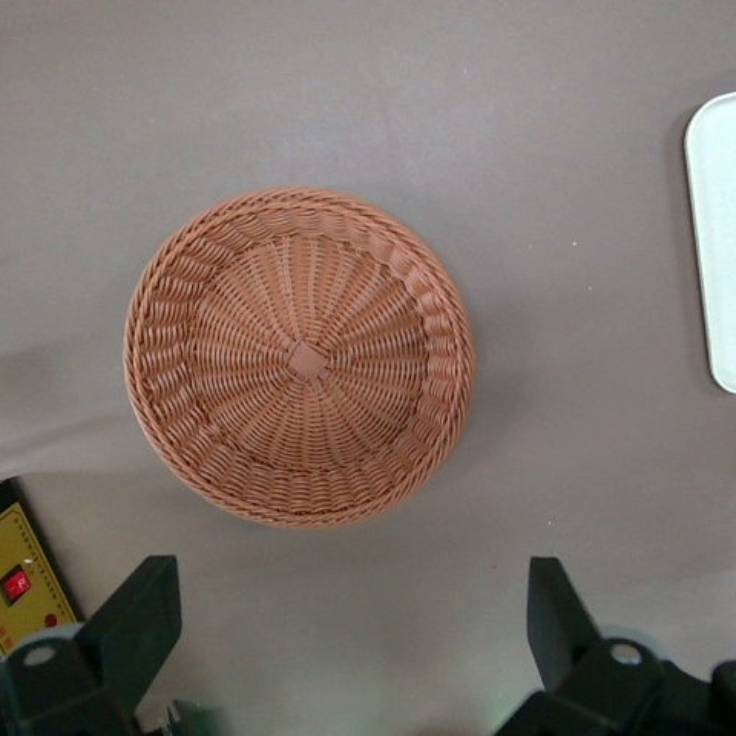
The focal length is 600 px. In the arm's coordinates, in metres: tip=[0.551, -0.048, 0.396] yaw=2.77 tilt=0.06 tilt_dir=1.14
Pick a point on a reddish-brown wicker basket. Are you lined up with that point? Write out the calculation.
Reddish-brown wicker basket: at (301, 351)
Going straight down, the gripper lands at: (388, 338)
Gap right in the image ≈ -0.078 m
Gap up in the image ≈ -0.011 m
Image right, in the arm's axes = (cos(yaw), sin(yaw)) = (cos(2.77), sin(2.77)) = (-0.932, 0.363)
Image up, in the arm's axes = (-sin(yaw), cos(yaw)) = (-0.363, -0.932)
Move = gap right * image right + gap up * image up = -0.078 * (-0.932, 0.363) + (-0.011) * (-0.363, -0.932) = (0.077, -0.018) m
Target = tip + move = (0.551, -0.048) + (0.077, -0.018) = (0.628, -0.066) m
Length of the move = sqrt(0.077^2 + (-0.018)^2) = 0.079 m
Lined up (within 0.02 m)? 0.079 >= 0.02, so no
